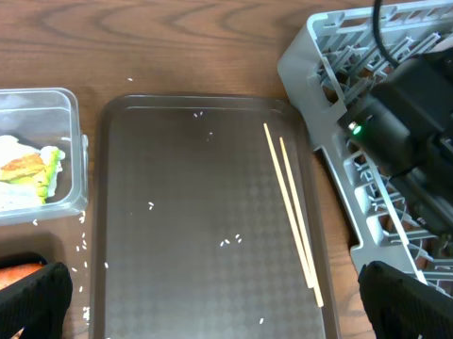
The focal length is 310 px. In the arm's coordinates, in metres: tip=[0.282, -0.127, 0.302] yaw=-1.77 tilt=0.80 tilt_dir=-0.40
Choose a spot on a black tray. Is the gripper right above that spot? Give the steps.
Black tray: at (187, 285)
Spot straight below the gripper: (166, 273)
Offset right in the image ~ 0.026 m
Offset up in the image ~ -0.013 m
Image right, in the arm's axes = (cos(yaw), sin(yaw)) = (cos(-1.77), sin(-1.77)) = (-0.198, -0.980)
Image up, in the arm's axes = (-sin(yaw), cos(yaw)) = (0.980, -0.198)
Move = offset right * image right + offset up * image up = 0.026 * (-0.198, -0.980) + (-0.013) * (0.980, -0.198) = (-0.018, -0.023) m
Target = tip + move = (0.282, -0.127) + (-0.018, -0.023) = (0.264, -0.150) m
Distance to move = sqrt((-0.018)**2 + (-0.023)**2) = 0.029 m
Lined up (within 0.02 m)? 0.029 >= 0.02, so no
